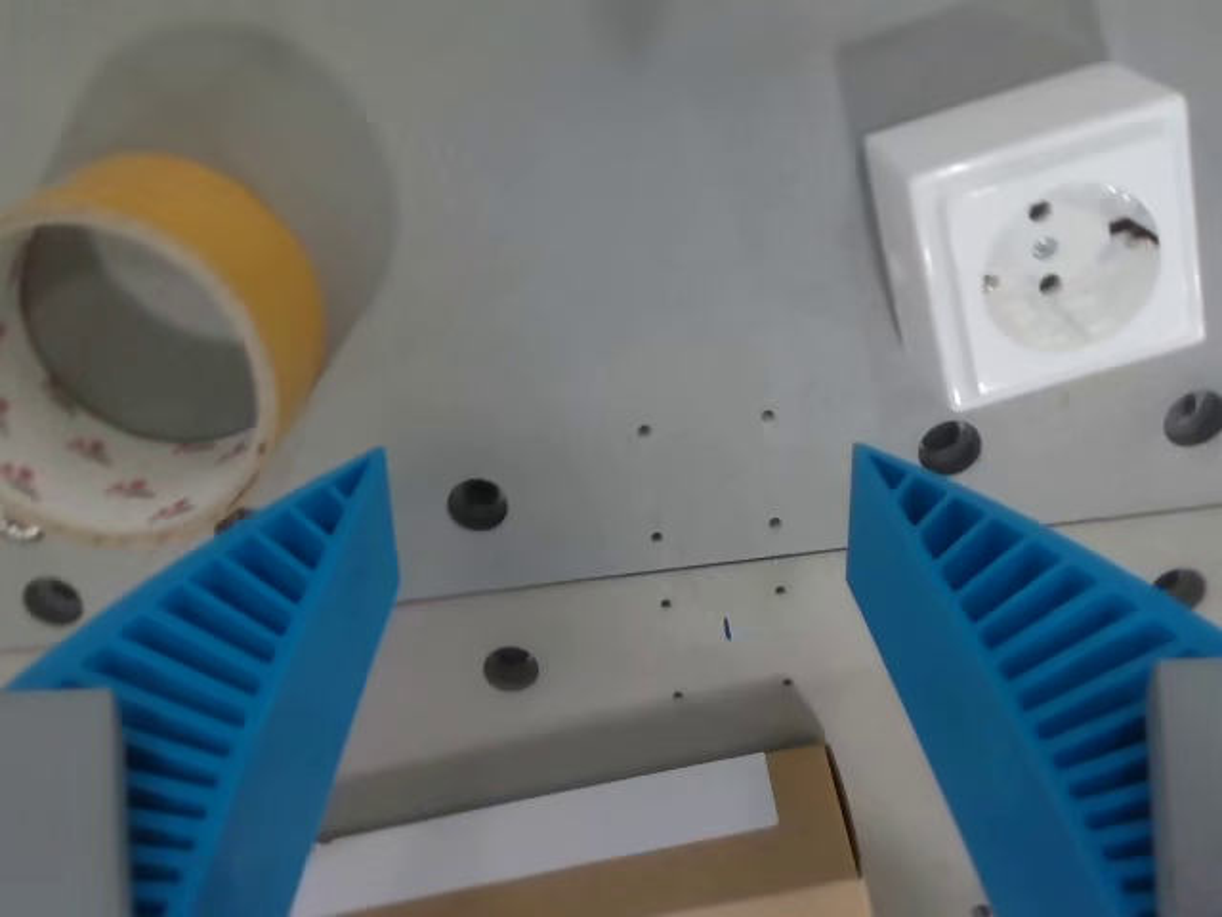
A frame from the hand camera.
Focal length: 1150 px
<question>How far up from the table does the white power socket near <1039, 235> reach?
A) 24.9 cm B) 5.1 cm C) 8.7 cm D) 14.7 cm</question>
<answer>B) 5.1 cm</answer>
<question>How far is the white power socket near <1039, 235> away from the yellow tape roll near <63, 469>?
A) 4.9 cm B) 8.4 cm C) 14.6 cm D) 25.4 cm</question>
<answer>D) 25.4 cm</answer>
